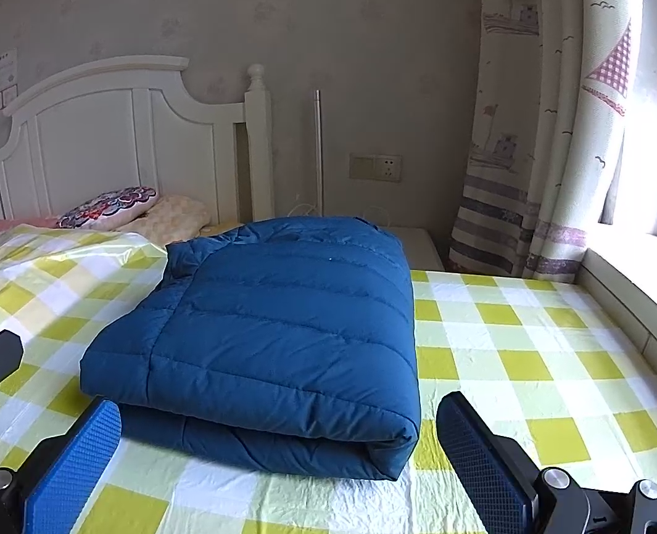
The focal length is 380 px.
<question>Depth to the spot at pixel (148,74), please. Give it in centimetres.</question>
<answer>approx. 116.9 centimetres</answer>
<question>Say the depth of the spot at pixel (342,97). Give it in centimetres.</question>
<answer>approx. 120.1 centimetres</answer>
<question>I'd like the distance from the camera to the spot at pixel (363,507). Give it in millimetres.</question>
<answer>approx. 231 millimetres</answer>
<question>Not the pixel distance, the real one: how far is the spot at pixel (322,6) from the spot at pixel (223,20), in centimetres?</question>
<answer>approx. 35.6 centimetres</answer>
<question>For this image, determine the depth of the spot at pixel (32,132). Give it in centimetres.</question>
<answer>approx. 126.3 centimetres</answer>
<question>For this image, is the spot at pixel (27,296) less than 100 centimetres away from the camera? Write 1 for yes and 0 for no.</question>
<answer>1</answer>
